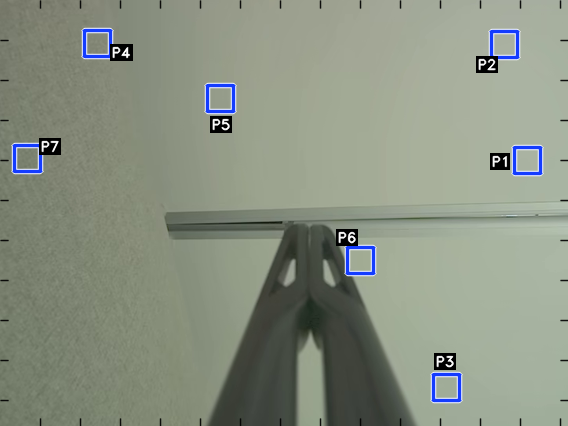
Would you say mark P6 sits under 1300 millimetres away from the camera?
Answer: Yes
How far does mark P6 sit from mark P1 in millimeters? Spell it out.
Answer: Three hundred sixty-eight millimetres
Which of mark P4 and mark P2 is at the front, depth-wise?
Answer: Mark P4
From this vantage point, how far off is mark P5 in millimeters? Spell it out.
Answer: Six hundred sixty millimetres
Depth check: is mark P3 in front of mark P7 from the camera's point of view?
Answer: No
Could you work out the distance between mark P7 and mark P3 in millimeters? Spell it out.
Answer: Nine hundred ninety-four millimetres
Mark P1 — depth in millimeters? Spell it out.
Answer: Six hundred sixty-four millimetres
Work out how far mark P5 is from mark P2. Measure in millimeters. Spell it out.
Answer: Four hundred seventy-six millimetres
